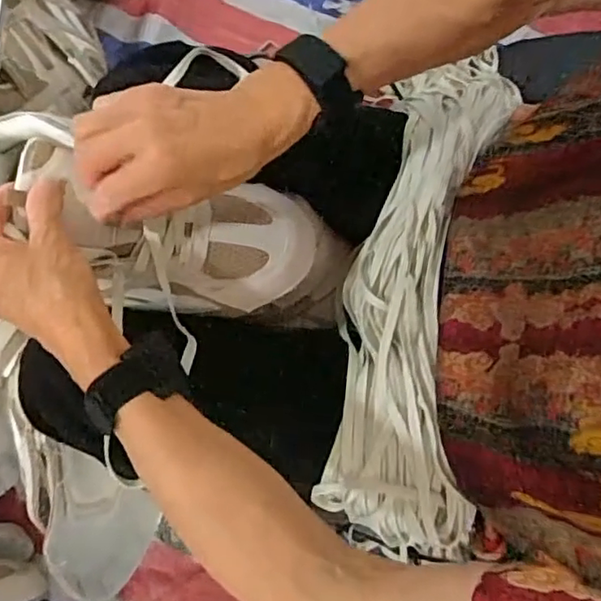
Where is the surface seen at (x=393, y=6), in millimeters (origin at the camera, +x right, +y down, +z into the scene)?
(54, -171, 353)

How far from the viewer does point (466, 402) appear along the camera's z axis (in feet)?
1.257

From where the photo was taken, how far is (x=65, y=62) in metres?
0.746

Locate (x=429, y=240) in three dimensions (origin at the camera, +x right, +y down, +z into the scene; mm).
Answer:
(95, -44, 449)

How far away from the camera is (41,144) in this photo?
0.394 m

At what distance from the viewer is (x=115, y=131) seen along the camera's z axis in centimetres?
34.3

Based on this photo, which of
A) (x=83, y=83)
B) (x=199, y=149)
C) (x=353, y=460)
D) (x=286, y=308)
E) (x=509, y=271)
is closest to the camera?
(x=199, y=149)

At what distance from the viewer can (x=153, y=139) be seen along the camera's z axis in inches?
13.23

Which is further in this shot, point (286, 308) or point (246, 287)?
point (286, 308)

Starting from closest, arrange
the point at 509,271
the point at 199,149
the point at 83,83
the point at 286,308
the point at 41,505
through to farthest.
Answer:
the point at 199,149
the point at 509,271
the point at 286,308
the point at 41,505
the point at 83,83

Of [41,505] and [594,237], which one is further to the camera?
[41,505]

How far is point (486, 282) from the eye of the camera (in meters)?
0.400

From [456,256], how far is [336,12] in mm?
596

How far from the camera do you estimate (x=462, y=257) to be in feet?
1.383

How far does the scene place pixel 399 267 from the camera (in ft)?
1.488

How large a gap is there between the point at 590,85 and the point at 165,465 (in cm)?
29.7

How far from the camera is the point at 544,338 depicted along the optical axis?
326 mm

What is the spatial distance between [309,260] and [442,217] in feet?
0.337

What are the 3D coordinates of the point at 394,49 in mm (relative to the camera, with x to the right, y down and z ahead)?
(55, -146, 353)

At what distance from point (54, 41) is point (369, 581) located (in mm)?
717

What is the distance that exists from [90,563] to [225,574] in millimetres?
361

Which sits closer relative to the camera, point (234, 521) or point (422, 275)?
point (234, 521)

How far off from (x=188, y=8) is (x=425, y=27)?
0.619 metres
